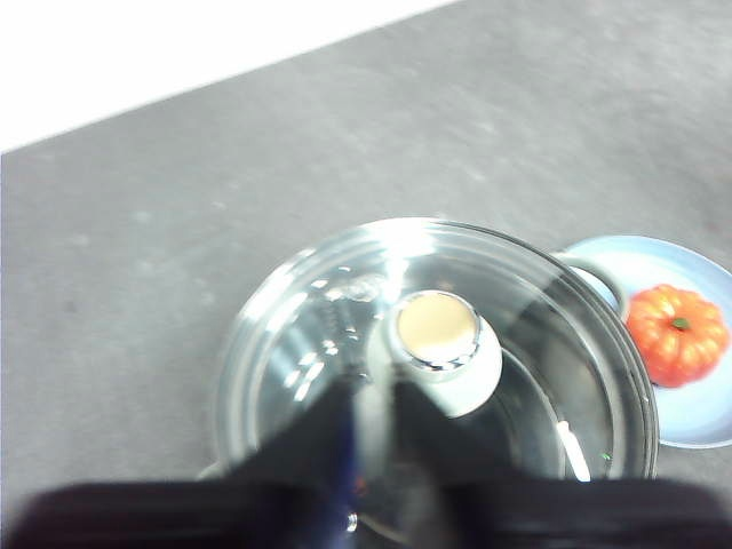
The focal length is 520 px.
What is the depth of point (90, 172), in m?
0.617
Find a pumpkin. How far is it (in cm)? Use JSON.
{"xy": [677, 332], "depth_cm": 39.9}
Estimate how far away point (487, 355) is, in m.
0.259
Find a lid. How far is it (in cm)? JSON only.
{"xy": [549, 344], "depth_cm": 34.3}
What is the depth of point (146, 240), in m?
0.549
